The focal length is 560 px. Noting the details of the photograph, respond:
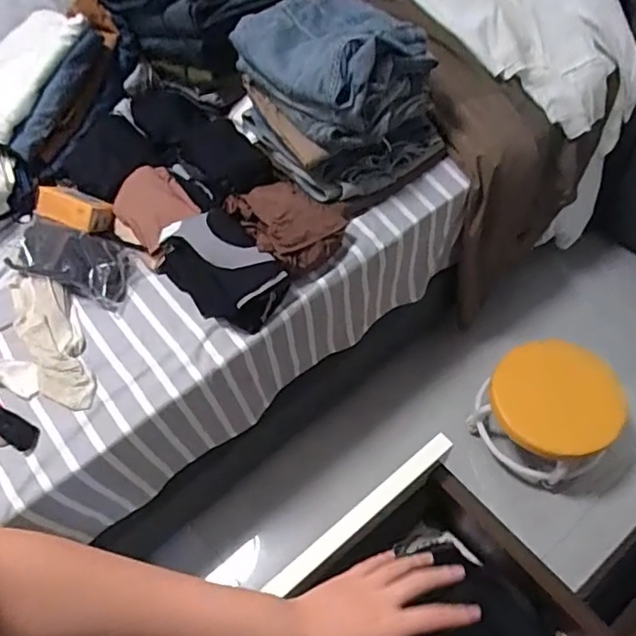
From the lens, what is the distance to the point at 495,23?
1.130 metres

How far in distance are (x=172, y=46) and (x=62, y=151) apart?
290 millimetres

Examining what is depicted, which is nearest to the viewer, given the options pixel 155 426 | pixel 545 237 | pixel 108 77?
pixel 155 426

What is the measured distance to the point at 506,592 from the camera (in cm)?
53.0

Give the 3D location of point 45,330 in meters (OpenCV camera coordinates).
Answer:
(-0.450, 0.022, 0.911)

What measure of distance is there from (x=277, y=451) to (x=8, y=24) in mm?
1161

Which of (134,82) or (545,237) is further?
(545,237)

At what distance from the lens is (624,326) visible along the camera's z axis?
148.9 centimetres

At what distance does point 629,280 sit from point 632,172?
27.7 centimetres

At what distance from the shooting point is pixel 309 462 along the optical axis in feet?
3.935

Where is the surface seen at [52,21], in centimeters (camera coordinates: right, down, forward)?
(-50.5, -56.1, 109.8)

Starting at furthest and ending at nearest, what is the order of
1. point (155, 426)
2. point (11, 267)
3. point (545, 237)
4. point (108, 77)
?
point (545, 237), point (108, 77), point (11, 267), point (155, 426)

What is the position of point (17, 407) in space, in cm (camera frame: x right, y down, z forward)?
(-46.3, 13.8, 84.0)

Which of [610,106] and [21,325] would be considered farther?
[610,106]

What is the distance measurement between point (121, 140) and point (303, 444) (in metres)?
0.732

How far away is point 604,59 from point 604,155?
22.6 centimetres

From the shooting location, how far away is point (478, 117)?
3.513 ft

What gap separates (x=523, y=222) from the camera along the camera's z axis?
1.304 m

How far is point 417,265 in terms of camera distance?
43.66 inches

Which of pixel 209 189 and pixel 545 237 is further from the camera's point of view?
pixel 545 237

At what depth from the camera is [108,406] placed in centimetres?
84.6

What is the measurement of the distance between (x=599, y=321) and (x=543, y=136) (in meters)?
0.601

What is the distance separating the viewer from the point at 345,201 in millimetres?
999
